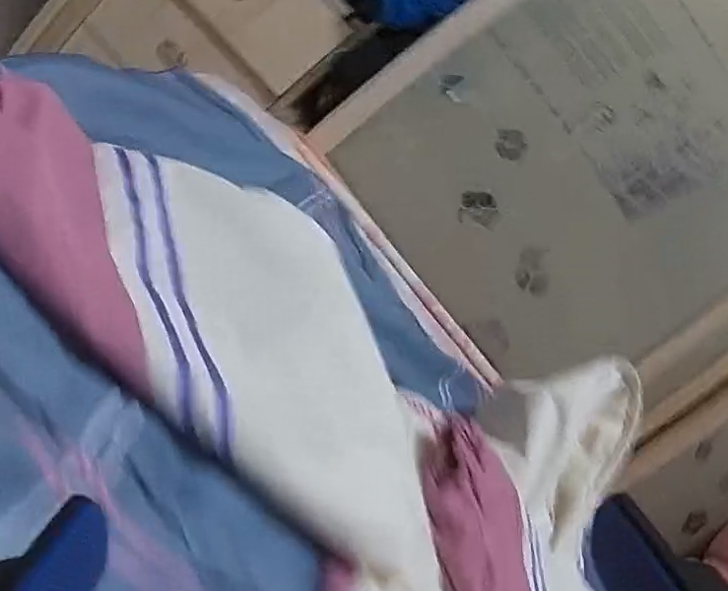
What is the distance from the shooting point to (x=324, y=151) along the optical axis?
1.056 metres

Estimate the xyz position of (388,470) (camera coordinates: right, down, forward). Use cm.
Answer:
(1.4, 9.4, 31.8)

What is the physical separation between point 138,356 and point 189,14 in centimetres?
101.0

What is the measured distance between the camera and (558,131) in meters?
1.019

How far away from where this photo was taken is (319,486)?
0.284m

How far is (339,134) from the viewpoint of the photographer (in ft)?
3.425

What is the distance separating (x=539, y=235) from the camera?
1.081 m

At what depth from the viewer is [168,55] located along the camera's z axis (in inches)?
42.38

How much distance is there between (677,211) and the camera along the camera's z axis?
1039 millimetres

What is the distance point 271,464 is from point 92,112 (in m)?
0.296

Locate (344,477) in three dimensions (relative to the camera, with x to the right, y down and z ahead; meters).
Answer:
(-0.010, 0.091, 0.296)

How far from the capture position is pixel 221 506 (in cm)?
25.7

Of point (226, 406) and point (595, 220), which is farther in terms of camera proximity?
point (595, 220)

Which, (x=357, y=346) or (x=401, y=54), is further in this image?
(x=401, y=54)

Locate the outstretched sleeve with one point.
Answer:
[186,292]

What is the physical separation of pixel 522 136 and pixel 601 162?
155 millimetres

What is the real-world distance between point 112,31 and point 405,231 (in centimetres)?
71.6

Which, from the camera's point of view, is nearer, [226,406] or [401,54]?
[226,406]
